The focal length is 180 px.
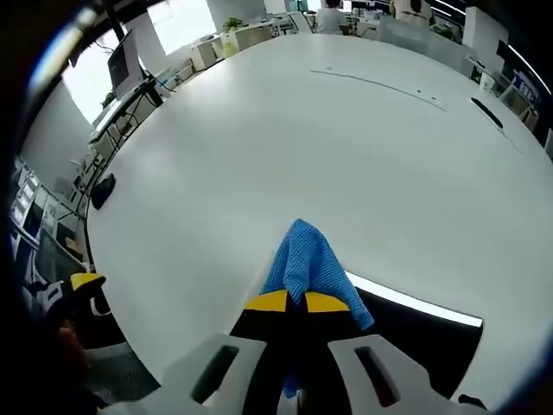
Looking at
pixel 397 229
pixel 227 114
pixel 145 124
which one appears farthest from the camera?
pixel 145 124

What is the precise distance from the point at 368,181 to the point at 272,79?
30.9cm

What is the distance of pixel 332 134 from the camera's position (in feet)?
0.654

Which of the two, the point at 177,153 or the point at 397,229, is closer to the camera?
the point at 397,229

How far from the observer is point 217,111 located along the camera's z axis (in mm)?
280

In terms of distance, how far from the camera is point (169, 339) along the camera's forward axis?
0.397 ft

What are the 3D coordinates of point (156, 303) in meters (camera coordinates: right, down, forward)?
(-0.140, 0.100, 0.140)

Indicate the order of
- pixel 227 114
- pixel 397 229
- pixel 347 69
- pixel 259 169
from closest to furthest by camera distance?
pixel 397 229 → pixel 259 169 → pixel 227 114 → pixel 347 69

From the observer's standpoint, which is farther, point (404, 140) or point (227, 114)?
point (227, 114)

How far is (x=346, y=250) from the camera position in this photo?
0.451 ft

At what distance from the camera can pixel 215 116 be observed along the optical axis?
0.888ft

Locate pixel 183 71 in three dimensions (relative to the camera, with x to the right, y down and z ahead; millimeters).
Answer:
(-2445, -3311, 2852)

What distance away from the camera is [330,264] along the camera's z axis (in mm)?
108

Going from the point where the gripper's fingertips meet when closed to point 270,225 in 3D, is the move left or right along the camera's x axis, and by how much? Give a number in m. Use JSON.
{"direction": "left", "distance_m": 0.026}

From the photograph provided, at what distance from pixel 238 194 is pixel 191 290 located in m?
0.108

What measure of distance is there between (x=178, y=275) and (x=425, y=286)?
228mm

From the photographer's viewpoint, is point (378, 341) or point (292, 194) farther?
point (292, 194)

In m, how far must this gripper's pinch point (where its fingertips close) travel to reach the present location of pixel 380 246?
0.071

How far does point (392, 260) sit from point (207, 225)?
17.3 cm

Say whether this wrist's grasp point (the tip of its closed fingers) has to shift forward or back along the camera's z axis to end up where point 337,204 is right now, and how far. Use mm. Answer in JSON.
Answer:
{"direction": "forward", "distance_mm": 30}

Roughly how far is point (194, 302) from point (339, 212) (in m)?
0.155

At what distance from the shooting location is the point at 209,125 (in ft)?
0.848

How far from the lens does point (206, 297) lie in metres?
0.138

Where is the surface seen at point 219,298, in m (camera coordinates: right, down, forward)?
(-0.057, 0.076, 0.136)

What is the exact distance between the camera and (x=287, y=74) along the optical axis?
31.3cm

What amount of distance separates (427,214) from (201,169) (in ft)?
0.853

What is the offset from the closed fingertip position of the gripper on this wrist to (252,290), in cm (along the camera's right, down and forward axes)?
(-3.8, 0.9, 0.8)
